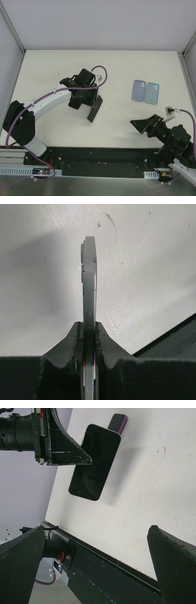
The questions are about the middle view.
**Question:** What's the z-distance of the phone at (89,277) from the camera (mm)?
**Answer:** 96 mm.

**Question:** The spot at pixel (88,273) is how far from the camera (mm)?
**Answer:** 95 mm.

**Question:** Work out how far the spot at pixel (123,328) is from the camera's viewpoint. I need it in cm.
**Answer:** 30.3 cm.

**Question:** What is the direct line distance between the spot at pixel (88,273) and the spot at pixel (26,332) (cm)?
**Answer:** 18.1 cm.

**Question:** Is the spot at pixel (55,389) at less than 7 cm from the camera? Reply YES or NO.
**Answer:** YES.

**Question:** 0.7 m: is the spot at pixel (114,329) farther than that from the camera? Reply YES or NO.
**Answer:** NO.

